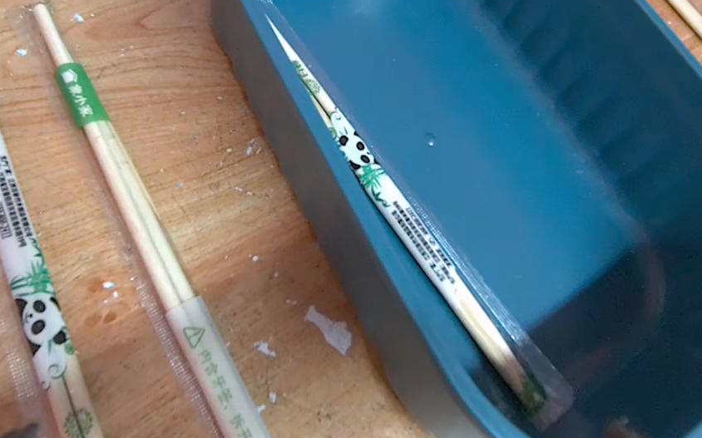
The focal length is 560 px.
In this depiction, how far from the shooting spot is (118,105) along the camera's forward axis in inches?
8.38

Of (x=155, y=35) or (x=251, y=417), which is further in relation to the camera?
(x=155, y=35)

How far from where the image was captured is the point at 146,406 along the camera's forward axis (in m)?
0.180

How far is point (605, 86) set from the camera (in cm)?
25.4

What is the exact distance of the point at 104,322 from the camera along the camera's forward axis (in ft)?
0.603

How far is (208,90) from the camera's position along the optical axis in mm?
228

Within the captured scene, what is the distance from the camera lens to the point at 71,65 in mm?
202

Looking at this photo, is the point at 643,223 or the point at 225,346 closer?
the point at 225,346

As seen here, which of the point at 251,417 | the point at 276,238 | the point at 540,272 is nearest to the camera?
the point at 251,417

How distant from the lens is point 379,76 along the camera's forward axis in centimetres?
25.2

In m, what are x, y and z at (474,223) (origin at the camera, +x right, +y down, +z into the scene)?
(0.050, 0.000, 0.238)

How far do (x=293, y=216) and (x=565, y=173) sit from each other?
0.429 feet

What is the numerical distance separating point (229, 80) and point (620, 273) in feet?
0.607

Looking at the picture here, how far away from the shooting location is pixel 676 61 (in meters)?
0.228

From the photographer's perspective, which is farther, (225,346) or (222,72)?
(222,72)

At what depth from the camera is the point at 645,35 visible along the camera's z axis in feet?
0.764

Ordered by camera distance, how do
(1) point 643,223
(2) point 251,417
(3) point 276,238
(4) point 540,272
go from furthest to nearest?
1. (1) point 643,223
2. (4) point 540,272
3. (3) point 276,238
4. (2) point 251,417

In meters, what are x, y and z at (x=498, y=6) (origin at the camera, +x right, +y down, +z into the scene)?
(0.075, -0.103, 0.280)

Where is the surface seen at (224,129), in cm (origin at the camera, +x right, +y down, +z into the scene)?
(-5.2, -3.5, 22.4)

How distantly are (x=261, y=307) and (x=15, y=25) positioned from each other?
146mm

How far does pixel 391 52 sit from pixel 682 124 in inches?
4.87

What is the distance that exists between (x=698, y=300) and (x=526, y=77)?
0.115m

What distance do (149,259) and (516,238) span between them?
14.7 cm
